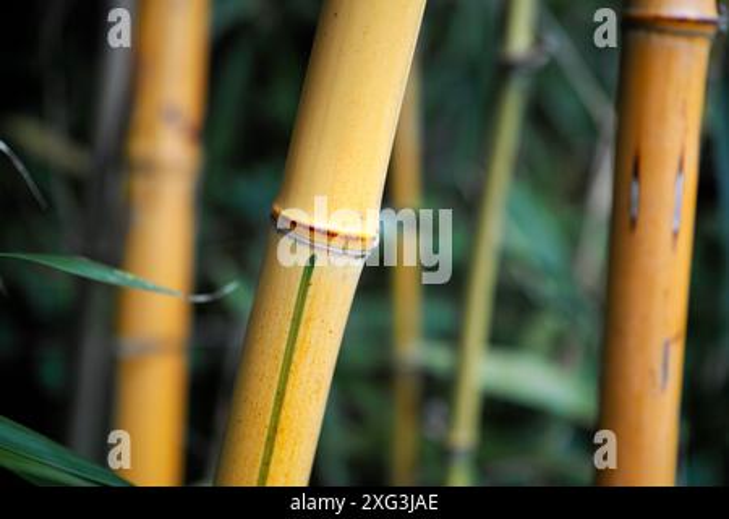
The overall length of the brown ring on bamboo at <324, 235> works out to 4.3 cm.
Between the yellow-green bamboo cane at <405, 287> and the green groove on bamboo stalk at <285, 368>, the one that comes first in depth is the green groove on bamboo stalk.
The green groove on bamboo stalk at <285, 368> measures 0.4 cm across.
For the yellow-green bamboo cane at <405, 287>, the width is 2.1 cm.
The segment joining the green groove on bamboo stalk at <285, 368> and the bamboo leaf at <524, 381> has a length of 49.2 cm.
